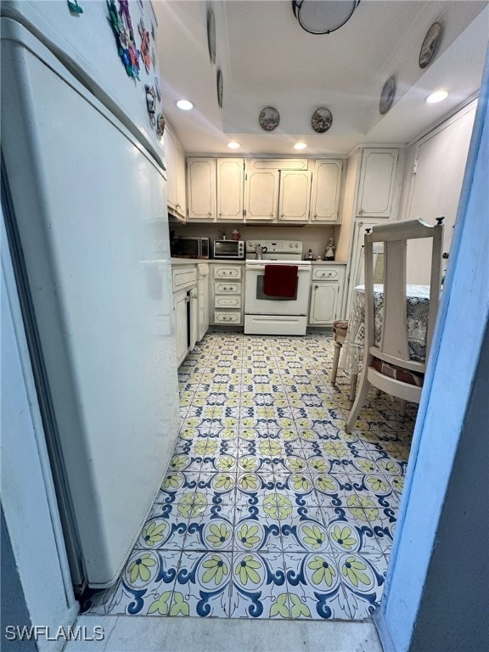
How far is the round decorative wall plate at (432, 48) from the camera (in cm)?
169.9
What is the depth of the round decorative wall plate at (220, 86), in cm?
211.8
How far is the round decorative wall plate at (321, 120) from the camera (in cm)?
263.3
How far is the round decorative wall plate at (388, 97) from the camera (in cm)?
225.2
